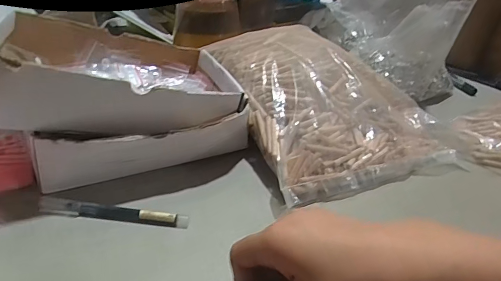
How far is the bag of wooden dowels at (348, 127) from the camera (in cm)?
50.0
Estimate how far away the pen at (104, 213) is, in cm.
35.6
